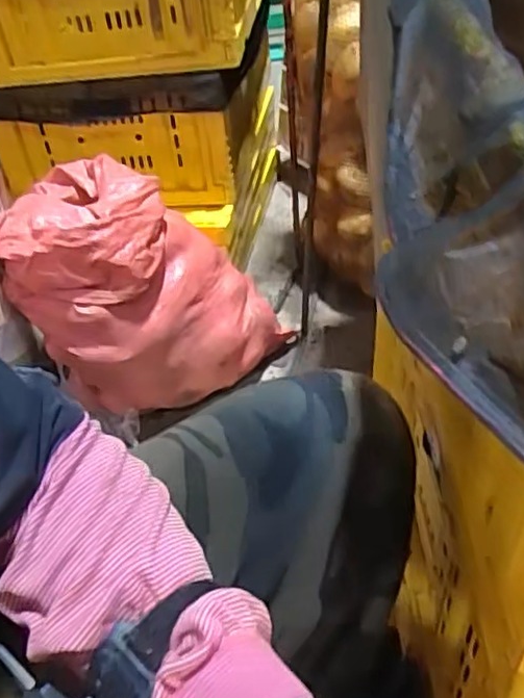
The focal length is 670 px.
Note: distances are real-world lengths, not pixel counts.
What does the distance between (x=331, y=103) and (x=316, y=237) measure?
9.24 inches

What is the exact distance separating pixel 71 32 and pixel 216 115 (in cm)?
26.0

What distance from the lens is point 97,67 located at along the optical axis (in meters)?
1.06

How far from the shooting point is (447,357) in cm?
24.5

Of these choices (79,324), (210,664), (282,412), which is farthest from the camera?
(79,324)

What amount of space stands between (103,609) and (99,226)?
615 mm

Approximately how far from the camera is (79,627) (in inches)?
11.71

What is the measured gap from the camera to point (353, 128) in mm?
1070

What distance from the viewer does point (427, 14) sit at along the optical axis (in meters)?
0.38

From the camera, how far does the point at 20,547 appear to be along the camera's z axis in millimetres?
321

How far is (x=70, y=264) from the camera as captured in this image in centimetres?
83.8

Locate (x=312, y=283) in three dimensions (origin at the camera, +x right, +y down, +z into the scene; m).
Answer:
(0.093, -0.123, 1.279)

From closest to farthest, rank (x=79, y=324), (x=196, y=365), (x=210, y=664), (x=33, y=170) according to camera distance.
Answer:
(x=210, y=664) → (x=79, y=324) → (x=196, y=365) → (x=33, y=170)

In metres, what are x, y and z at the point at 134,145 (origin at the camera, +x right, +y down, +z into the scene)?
(-0.215, -0.343, 1.130)

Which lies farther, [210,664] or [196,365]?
[196,365]

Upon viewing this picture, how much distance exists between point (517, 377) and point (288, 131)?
4.772 feet

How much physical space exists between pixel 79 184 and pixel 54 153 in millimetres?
135

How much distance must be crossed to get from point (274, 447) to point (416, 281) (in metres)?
0.16

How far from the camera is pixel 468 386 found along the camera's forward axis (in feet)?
0.79

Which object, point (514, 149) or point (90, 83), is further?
point (90, 83)

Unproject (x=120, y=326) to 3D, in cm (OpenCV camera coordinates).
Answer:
(-19.2, -3.1, 90.2)

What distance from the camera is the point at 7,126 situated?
43.93 inches
